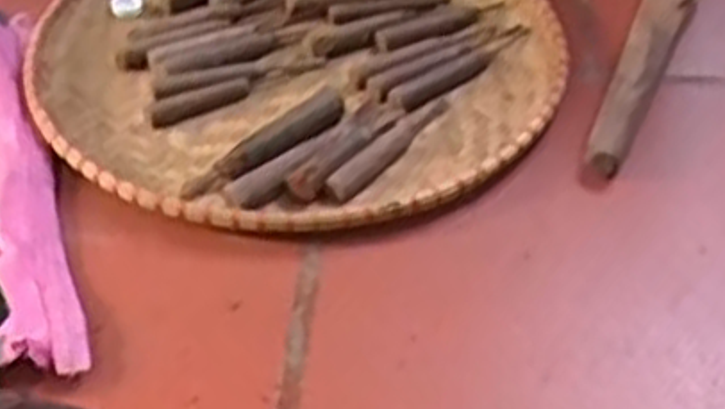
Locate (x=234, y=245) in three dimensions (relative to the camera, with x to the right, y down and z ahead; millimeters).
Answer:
(-100, 32, 940)

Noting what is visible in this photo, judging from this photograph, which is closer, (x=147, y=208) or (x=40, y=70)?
(x=147, y=208)

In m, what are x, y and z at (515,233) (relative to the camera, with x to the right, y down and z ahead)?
(0.120, 0.022, 0.924)

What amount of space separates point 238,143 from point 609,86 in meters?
0.324

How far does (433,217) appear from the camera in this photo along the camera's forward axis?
3.130ft

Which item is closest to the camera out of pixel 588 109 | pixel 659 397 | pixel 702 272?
pixel 659 397

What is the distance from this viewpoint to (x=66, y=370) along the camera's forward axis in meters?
0.845

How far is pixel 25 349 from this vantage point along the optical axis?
0.838m

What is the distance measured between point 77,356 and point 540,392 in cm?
32.8

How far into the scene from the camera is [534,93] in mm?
1037

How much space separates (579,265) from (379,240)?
0.157 metres

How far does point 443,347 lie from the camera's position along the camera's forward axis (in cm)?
86.1

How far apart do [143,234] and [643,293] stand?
1.284 feet

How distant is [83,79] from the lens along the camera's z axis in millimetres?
1085

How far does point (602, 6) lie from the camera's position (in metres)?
1.125

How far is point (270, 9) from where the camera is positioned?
1.132 m

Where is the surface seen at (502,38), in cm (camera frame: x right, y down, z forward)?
(13.2, -15.6, 110.9)

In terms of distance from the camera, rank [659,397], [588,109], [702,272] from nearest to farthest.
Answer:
[659,397], [702,272], [588,109]

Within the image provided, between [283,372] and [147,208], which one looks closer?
[283,372]

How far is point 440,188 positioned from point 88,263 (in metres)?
0.281

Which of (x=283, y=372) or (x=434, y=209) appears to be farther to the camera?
(x=434, y=209)

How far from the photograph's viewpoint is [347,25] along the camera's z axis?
111.8 centimetres

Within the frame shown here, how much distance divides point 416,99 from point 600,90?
6.32 inches
